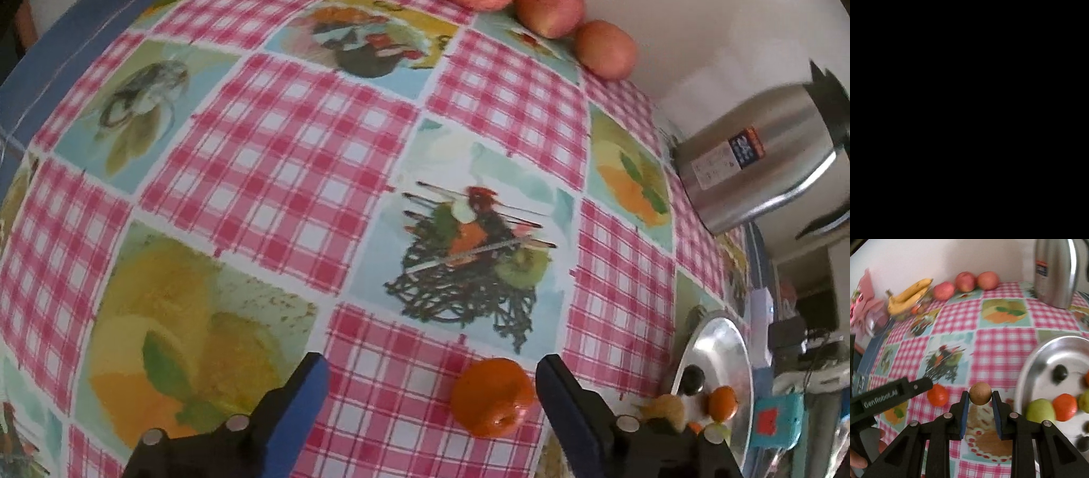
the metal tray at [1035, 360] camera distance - 13.9 cm
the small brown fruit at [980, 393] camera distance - 11.4 cm
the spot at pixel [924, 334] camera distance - 29.0 cm
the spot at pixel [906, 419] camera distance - 18.3 cm
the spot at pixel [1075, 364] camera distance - 13.5 cm
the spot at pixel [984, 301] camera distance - 28.4 cm
